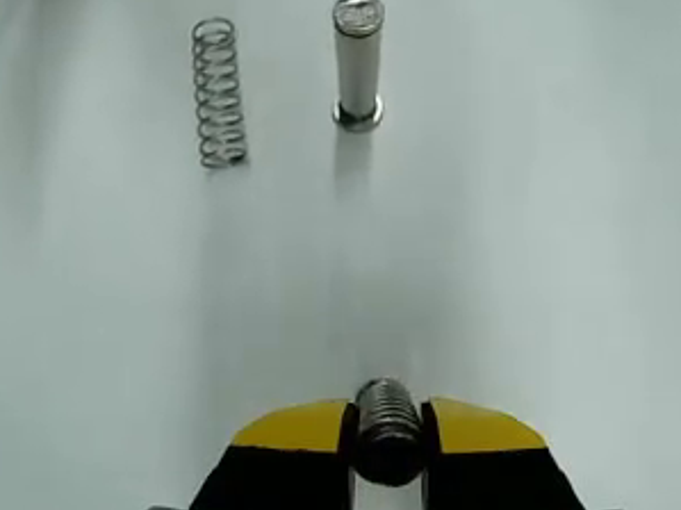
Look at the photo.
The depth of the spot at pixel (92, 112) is 15.7 centimetres.
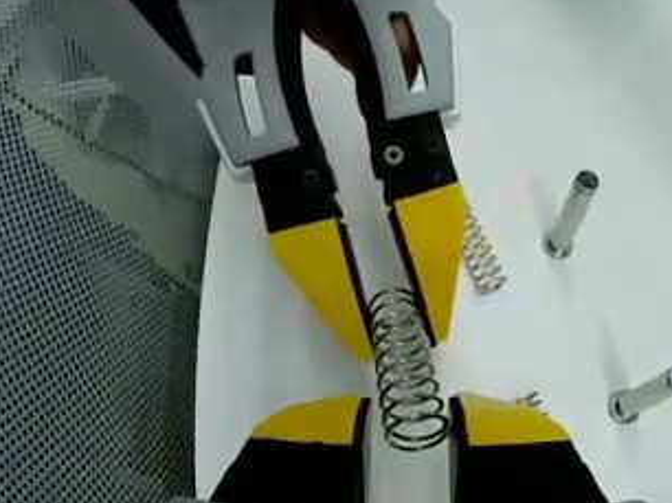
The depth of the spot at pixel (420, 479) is 18.3 centimetres.
